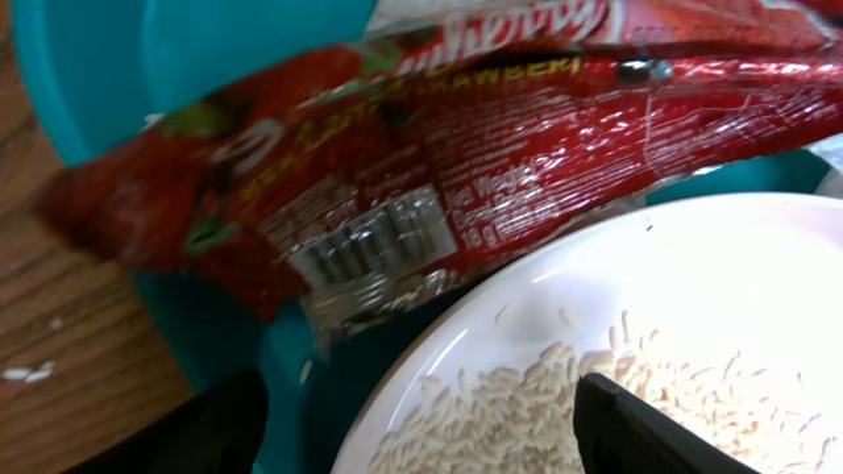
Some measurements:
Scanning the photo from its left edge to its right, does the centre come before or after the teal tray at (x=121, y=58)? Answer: After.
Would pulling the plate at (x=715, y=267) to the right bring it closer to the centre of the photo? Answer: No.
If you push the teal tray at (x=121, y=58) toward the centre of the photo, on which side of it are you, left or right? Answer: Left.
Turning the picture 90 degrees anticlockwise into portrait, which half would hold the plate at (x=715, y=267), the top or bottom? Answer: Top.
